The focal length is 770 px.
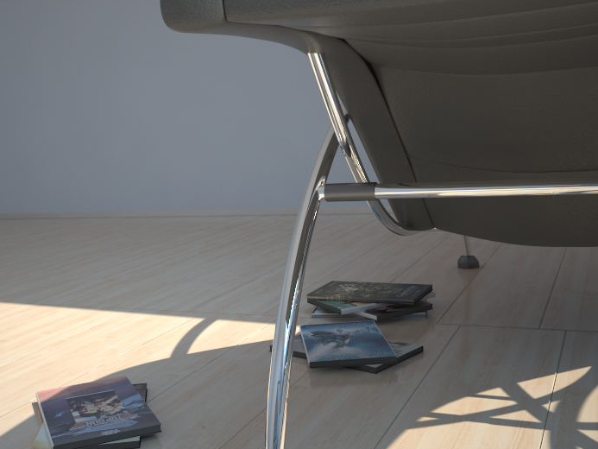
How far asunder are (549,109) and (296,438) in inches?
27.2

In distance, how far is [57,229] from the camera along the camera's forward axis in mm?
4666

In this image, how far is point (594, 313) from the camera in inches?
81.1

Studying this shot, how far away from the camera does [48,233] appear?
4472 millimetres

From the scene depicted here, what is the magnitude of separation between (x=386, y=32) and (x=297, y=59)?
3742 mm

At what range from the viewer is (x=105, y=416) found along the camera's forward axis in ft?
4.60

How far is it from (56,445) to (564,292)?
62.1 inches

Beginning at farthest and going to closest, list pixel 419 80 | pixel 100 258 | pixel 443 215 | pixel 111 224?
pixel 111 224, pixel 100 258, pixel 443 215, pixel 419 80

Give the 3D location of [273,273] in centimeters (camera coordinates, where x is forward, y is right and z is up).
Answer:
(284, -10, -18)

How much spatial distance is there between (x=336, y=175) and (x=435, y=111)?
3178mm

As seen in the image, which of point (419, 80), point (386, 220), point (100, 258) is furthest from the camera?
point (100, 258)

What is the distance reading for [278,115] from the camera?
181 inches

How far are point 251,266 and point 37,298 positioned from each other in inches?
32.6

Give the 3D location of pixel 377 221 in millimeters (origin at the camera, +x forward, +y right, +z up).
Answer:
(4120, 415, 17)

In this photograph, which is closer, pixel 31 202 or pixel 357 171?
pixel 357 171

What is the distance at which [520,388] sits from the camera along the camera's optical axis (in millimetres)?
1534

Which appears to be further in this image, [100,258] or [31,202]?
[31,202]

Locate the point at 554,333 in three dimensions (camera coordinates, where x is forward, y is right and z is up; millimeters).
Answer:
(1891, 610, -261)

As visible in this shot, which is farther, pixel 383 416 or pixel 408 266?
pixel 408 266

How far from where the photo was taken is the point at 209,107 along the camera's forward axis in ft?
15.6

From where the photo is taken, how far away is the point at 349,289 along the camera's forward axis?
2.22 metres

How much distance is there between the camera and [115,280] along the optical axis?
114 inches

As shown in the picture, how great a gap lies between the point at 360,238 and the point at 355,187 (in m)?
2.26
